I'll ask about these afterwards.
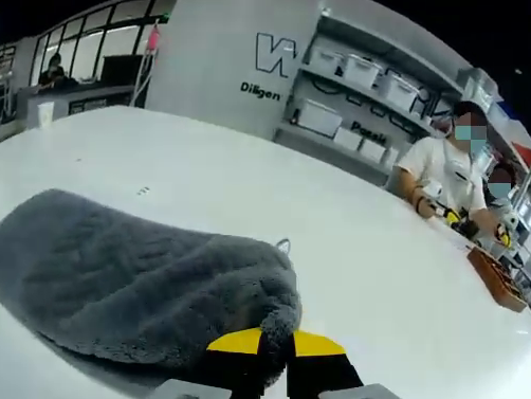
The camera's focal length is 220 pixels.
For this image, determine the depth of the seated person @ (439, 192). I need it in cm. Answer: 70.2 cm
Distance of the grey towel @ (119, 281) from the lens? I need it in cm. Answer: 15.0 cm
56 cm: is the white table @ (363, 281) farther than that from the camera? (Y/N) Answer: N
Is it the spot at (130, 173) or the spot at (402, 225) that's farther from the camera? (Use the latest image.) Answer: The spot at (402, 225)
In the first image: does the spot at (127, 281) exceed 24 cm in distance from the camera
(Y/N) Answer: N
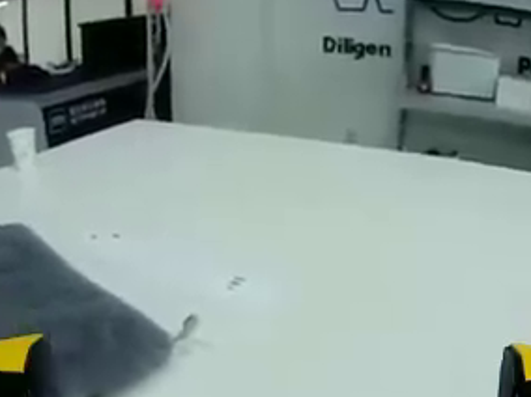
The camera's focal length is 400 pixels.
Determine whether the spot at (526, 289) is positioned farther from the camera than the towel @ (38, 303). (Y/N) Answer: Y
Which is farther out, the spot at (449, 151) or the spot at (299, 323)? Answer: The spot at (449, 151)
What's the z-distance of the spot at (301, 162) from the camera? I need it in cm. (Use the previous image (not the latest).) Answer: 75.0 cm
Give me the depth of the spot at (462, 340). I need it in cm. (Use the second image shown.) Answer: 35.0 cm
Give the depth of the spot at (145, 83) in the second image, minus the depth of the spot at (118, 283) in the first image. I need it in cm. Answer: 269.4 cm
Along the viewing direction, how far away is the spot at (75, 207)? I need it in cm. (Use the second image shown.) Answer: 63.4 cm
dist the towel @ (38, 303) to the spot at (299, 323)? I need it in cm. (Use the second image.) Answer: 27.4 cm
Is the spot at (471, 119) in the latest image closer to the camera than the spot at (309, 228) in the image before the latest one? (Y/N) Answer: N
